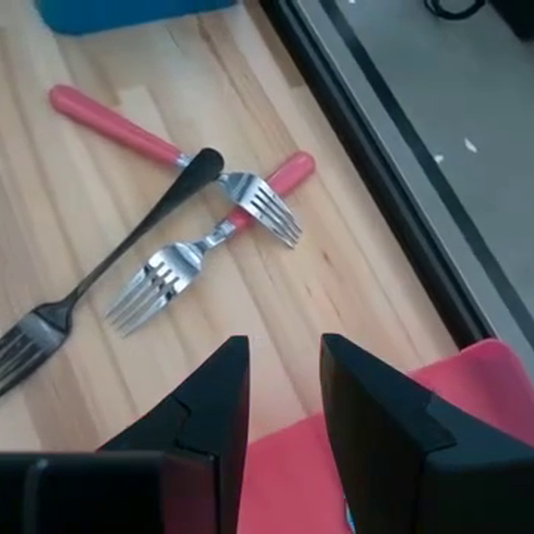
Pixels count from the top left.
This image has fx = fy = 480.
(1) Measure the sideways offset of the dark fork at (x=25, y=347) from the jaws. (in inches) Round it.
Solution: left 5 in
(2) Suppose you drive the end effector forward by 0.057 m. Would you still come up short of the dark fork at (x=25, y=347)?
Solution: yes
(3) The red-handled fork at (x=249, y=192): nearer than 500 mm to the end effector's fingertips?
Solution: yes
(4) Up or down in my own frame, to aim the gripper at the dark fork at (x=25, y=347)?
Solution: down
